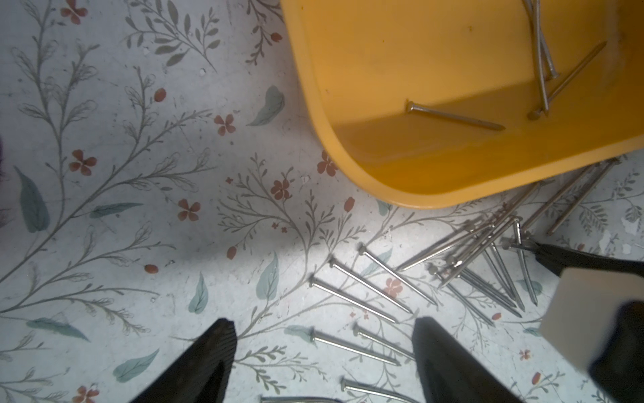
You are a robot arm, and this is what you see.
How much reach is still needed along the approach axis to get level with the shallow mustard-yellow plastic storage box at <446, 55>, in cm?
10.8
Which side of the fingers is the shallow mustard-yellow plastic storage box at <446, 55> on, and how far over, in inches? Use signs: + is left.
-3.2
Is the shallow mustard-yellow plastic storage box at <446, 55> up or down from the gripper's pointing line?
up
